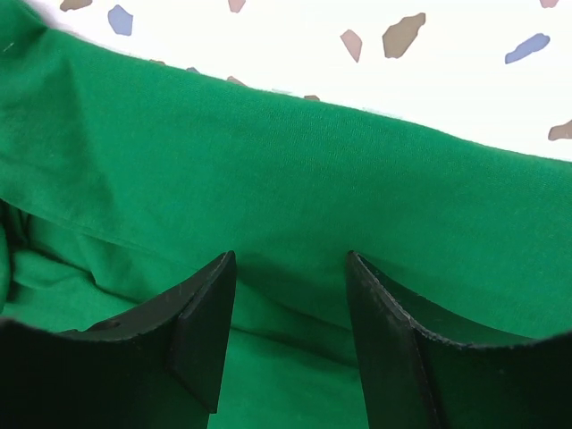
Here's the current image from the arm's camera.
How far from pixel x=349, y=305 is pixel x=545, y=258, in cm? Just the number. 7.8
Camera-to-pixel x=403, y=320 range, in cm? Just the number. 7.7
What is the direct line distance between pixel x=403, y=320 and pixel x=112, y=268, in cm? Just the number. 14.9
I need the actual distance from pixel x=214, y=332 to pixel x=239, y=70, not the on-screen one. Report lengths in cm. Just the number. 11.0
Tell me the distance from the viewpoint to pixel x=239, y=70. Report lengths in cm. Just the number. 15.3
How far into the scene is pixel x=214, y=332, counting from the camera, in cm? Just the number. 10.8
Which is the closer of the two, pixel x=349, y=305 or pixel x=112, y=268? pixel x=349, y=305
If I'm looking through this camera, how far away is pixel x=545, y=258, in cm? Just the number. 13.4
